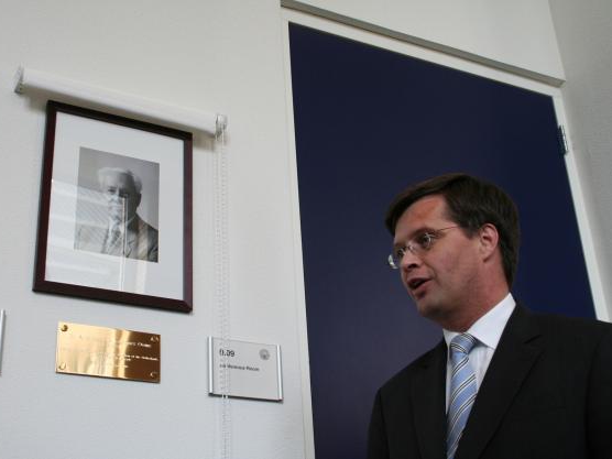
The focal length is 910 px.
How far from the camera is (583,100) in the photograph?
3048mm

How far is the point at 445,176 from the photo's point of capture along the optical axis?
2.06 meters

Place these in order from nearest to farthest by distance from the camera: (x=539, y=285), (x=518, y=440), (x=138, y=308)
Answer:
(x=518, y=440) → (x=138, y=308) → (x=539, y=285)

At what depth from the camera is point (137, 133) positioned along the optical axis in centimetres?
220

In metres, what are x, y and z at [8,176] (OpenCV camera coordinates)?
(-0.65, -0.11, 1.97)

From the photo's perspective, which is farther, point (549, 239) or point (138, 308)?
point (549, 239)

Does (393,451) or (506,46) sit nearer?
(393,451)

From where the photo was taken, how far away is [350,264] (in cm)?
239

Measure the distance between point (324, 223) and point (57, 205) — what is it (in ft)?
2.38

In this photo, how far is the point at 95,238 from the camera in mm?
2020

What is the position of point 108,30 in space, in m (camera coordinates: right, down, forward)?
(-0.50, -0.50, 2.30)

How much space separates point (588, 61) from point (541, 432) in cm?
180

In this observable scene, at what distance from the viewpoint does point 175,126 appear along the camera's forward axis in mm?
2242

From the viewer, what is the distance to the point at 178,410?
6.38 feet

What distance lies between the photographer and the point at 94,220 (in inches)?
80.3

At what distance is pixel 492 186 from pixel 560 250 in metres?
0.84

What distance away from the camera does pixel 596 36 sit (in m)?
3.02

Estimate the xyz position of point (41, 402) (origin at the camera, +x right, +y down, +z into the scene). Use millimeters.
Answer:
(-523, 341, 1797)

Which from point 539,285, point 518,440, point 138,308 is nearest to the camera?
point 518,440

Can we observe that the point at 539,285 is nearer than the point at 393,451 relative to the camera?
No

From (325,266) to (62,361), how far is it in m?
0.76

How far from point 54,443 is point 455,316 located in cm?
85

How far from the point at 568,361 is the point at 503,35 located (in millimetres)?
1714
